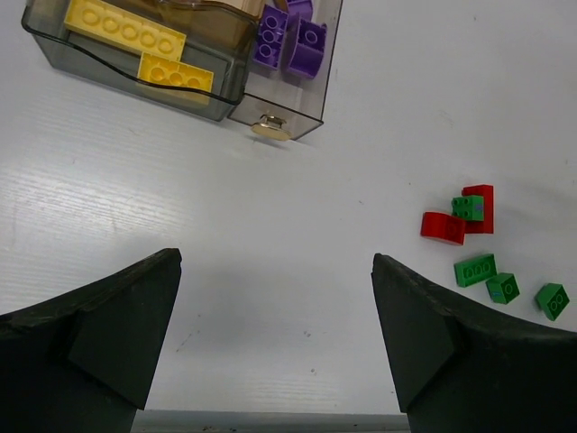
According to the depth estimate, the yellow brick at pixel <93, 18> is 12.0 inches from the camera.
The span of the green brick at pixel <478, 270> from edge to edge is 1.2 inches.
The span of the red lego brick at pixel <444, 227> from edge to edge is 1.3 inches.
